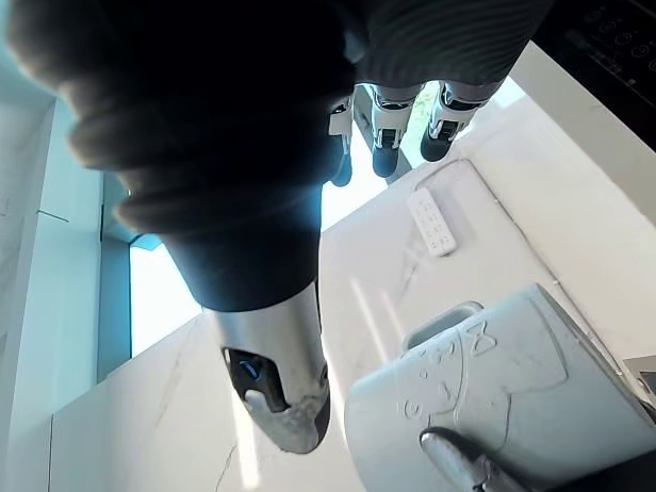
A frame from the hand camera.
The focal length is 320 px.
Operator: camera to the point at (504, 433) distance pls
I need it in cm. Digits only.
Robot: 9.8
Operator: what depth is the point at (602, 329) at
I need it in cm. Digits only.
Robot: 59.4
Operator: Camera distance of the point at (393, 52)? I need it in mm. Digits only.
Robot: 78
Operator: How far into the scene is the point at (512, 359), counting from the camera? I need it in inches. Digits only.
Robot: 4.0
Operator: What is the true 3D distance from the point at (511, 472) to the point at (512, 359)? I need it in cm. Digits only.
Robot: 3.3
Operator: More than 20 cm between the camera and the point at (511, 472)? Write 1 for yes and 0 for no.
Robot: 0
